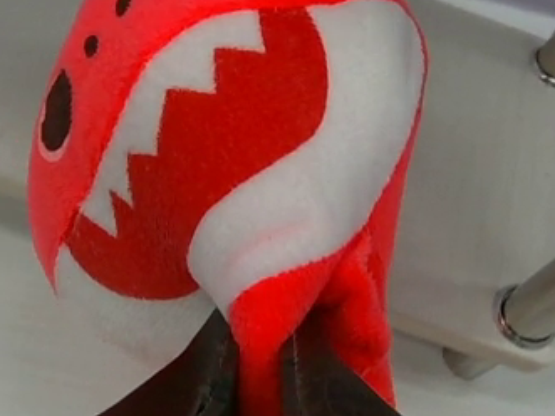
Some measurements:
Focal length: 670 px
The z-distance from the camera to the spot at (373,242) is 5 inches.
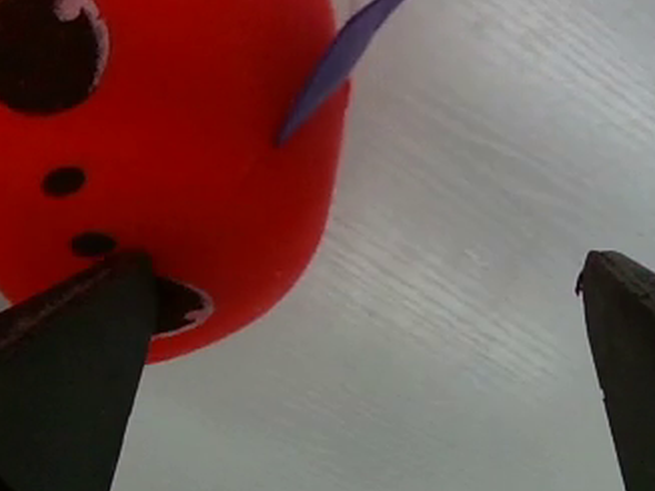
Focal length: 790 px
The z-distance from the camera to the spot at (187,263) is 6 inches.
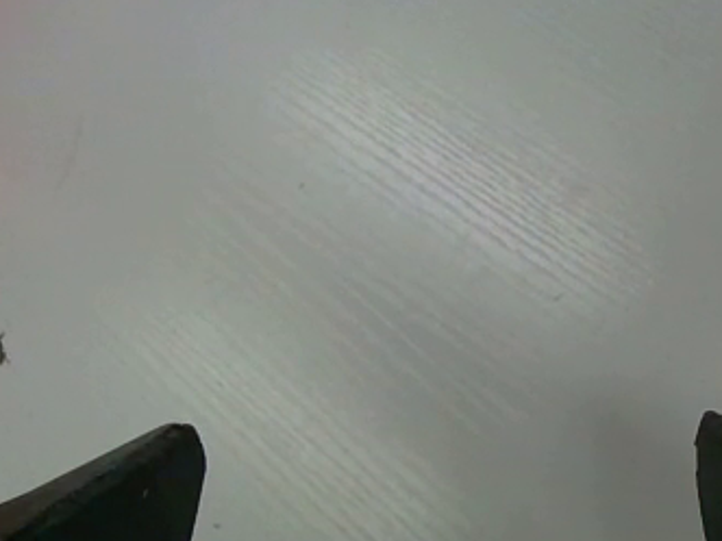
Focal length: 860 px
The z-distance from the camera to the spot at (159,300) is 13 inches.
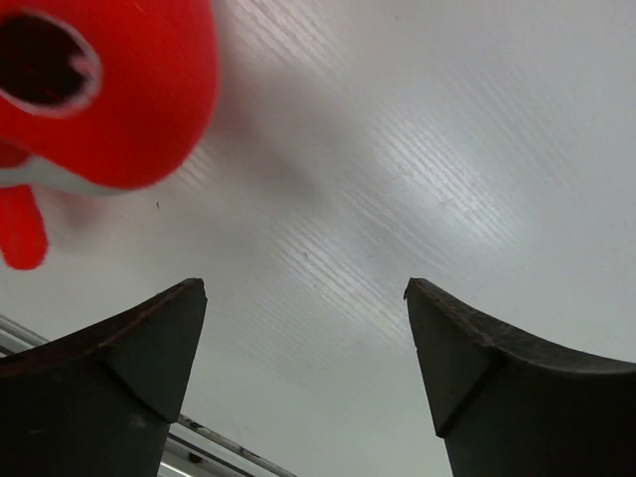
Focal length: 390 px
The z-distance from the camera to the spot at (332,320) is 9 inches.
